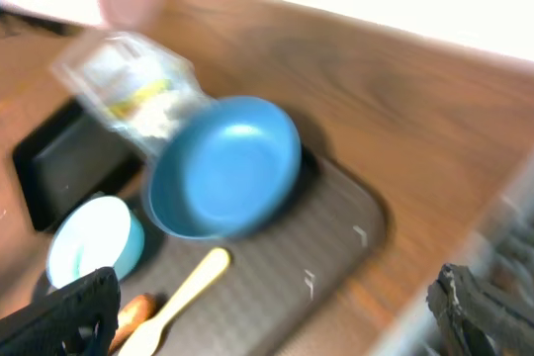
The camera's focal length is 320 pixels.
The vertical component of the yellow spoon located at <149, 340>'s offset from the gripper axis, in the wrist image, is 23.6 centimeters down.
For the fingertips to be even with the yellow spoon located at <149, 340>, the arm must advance 16.9 centimeters.
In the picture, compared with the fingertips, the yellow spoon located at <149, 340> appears lower.
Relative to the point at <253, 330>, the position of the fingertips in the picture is higher.
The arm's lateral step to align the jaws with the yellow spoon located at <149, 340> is 13.3 centimeters left.
